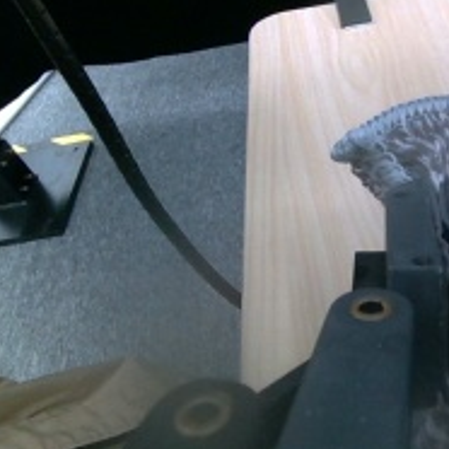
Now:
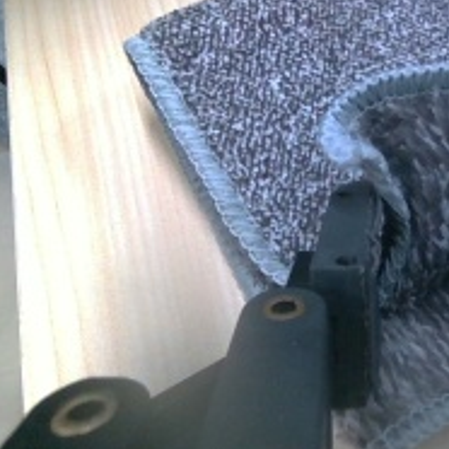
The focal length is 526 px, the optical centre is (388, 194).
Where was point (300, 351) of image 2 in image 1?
on the gripper
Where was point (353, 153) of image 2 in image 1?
moved
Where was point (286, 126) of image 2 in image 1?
out of view
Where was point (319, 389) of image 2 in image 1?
on the gripper
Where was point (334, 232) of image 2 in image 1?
on the gripper
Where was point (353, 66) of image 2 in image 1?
out of view
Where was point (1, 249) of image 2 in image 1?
out of view
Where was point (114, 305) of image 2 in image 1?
out of view
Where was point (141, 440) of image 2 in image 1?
on the gripper
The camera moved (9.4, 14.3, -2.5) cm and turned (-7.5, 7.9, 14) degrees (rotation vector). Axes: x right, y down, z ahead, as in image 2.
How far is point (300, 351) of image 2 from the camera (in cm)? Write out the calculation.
In image 1: it moves with the camera, so can't triangulate
Depth ≈ 5.9 cm
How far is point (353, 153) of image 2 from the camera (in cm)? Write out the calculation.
In image 1: it moved, so can't triangulate
Depth ≈ 9.1 cm
